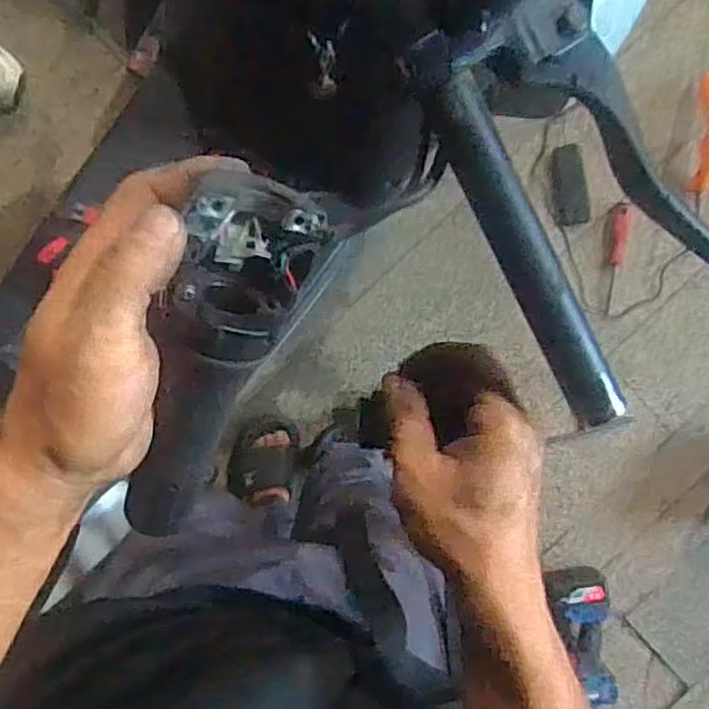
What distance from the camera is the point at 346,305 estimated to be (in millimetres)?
1258

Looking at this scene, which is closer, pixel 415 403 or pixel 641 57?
pixel 415 403

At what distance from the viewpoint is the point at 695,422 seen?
122.5 cm

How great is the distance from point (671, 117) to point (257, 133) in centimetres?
75.3

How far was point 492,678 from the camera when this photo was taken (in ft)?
1.072

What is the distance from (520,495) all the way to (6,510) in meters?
0.213

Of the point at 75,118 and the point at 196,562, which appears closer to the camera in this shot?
the point at 196,562

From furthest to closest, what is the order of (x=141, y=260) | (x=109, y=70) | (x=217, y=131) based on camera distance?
1. (x=109, y=70)
2. (x=217, y=131)
3. (x=141, y=260)

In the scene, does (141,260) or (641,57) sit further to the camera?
(641,57)

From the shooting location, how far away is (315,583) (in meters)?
0.531

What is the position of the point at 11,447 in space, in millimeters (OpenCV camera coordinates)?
(-122, 33, 238)

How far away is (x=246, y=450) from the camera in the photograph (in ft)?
3.950

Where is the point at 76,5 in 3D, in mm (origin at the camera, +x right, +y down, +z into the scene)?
(-495, -619, 1235)

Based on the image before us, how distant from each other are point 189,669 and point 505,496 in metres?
0.196

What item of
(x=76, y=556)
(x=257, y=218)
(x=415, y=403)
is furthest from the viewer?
(x=76, y=556)

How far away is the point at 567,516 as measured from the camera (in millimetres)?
1241

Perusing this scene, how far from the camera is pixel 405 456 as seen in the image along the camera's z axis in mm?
321

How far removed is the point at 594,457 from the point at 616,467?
4.0cm

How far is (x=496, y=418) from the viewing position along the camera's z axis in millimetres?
310

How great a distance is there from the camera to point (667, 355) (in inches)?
48.34

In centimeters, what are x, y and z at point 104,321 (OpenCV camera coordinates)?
(-8.2, -1.1, 22.4)

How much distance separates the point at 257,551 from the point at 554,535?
2.797 feet

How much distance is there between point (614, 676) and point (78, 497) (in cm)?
124.9
